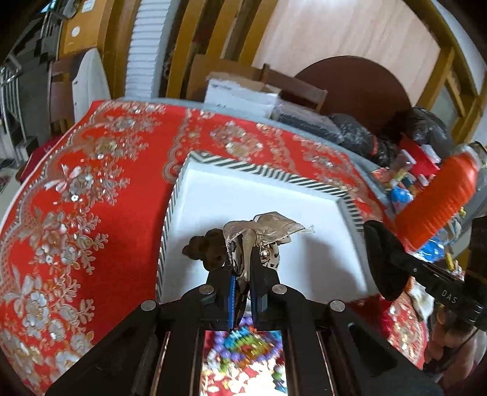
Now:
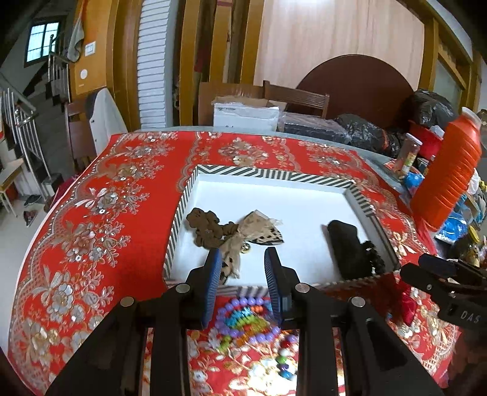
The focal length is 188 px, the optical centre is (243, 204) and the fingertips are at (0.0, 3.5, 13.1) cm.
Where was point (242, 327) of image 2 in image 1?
[240, 347]
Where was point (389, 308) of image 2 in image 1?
[370, 324]
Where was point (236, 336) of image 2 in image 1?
[238, 360]
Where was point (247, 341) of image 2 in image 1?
[248, 364]
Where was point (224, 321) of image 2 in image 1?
[223, 343]
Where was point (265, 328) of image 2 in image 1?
[265, 350]
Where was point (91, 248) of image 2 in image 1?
[62, 247]
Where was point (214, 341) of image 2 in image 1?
[214, 363]
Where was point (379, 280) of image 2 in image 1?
[364, 300]
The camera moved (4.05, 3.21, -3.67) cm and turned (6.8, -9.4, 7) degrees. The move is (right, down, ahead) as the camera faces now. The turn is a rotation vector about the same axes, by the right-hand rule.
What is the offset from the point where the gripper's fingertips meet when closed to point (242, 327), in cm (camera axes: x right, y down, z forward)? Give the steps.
Match in image 1: (240, 347)
Lens distortion: too large to triangulate
Depth ≈ 15.8 cm
Right of the camera ≈ -0.2 cm
Down from the camera ≈ 12.2 cm
From the fingertips = (right, down, depth) - fingertips = (-0.2, 12.2, 15.8) - (0.0, 3.5, 13.1) = (-0.2, 8.7, 2.7) cm
Would the fingertips close on that exact spot? no
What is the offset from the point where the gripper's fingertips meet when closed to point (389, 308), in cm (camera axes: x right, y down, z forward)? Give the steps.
Match in image 1: (370, 324)
Lens distortion: too large to triangulate
Depth ≈ 16.5 cm
Right of the camera ≈ 19.7 cm
Down from the camera ≈ 13.9 cm
From the fingertips = (right, down, depth) - fingertips = (19.7, 13.9, 16.5) - (0.0, 3.5, 13.1) = (19.7, 10.4, 3.4) cm
Would the fingertips close on that exact spot? no
